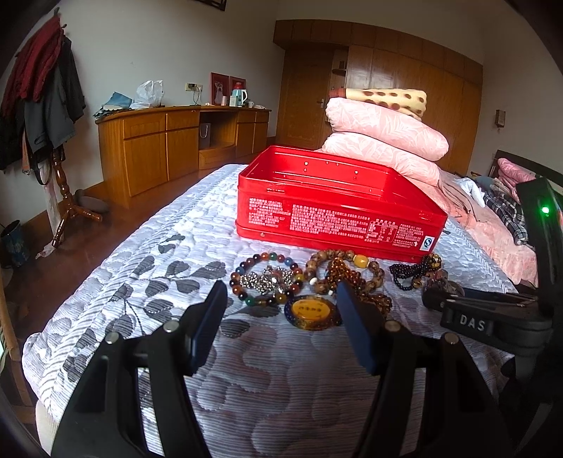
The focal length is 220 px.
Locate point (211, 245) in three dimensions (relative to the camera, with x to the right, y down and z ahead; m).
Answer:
(-0.073, 0.014, 0.216)

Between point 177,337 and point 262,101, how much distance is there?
3.943m

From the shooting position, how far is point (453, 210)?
0.709m

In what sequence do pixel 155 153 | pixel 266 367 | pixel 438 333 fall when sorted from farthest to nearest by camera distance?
pixel 155 153, pixel 438 333, pixel 266 367

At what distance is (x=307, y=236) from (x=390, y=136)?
0.929 metres

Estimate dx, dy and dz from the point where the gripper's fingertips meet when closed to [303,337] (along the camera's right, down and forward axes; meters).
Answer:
(0.015, 0.039, 0.007)

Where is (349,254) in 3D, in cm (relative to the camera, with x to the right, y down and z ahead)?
(7.0, 2.4, 21.6)

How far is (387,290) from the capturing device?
0.608 feet

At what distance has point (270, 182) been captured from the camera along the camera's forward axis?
0.657 feet

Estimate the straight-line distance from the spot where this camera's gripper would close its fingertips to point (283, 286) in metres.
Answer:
0.041

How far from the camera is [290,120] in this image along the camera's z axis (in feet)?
12.554

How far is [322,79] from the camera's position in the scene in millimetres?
3193

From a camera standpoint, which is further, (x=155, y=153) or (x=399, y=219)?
(x=155, y=153)

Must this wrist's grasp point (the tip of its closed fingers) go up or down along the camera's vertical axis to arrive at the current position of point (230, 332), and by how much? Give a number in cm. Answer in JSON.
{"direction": "down", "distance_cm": 3.4}

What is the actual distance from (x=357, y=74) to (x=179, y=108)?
2807 mm

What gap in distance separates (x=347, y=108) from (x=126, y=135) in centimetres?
135.1

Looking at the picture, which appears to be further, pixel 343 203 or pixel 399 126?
pixel 399 126

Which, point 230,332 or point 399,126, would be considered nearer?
point 230,332

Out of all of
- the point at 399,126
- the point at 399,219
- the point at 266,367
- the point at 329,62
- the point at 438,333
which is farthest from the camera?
the point at 329,62

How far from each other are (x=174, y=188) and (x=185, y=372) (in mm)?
1802

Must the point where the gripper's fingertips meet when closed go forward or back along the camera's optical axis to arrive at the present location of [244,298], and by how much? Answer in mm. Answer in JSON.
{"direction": "forward", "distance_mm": 29}

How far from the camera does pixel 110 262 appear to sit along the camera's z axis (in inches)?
6.51

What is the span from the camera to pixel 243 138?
2.384 meters

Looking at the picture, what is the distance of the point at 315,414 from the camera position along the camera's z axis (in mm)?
87

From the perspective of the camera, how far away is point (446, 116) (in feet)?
7.561

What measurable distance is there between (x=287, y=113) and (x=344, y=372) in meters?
4.402

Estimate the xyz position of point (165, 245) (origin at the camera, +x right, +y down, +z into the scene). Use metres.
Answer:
(-0.125, 0.014, 0.206)
